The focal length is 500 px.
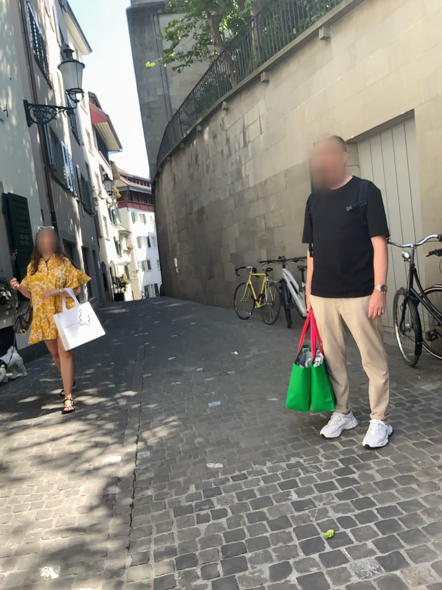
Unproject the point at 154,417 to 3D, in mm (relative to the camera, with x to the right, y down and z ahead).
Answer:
(-564, 1032, 4129)

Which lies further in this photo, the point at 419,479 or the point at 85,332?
the point at 85,332

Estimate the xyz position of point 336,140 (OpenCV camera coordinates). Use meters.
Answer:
(0.70, -0.93, 3.02)

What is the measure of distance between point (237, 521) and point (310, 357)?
121 cm

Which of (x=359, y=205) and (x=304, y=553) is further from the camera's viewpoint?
(x=359, y=205)

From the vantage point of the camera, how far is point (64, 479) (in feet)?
10.0

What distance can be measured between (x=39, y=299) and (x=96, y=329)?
0.62 metres

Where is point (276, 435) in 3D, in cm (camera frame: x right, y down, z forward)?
(37, 96, 333)

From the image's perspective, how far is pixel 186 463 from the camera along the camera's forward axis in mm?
3094

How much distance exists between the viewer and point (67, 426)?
404 centimetres

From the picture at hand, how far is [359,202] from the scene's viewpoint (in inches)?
113

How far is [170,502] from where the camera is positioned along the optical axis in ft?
8.66

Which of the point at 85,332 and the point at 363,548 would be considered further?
the point at 85,332

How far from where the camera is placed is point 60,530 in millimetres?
2482

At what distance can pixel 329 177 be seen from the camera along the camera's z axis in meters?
2.99

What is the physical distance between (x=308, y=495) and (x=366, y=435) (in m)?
0.70

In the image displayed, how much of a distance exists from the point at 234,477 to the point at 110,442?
1.22m

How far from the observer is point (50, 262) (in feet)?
15.5

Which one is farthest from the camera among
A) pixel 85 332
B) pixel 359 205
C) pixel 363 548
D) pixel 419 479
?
pixel 85 332

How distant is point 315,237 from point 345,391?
103 centimetres

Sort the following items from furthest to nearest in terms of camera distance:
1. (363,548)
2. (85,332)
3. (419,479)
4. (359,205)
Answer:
(85,332)
(359,205)
(419,479)
(363,548)

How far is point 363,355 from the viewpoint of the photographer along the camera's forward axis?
9.82ft

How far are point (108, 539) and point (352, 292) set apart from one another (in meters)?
1.87
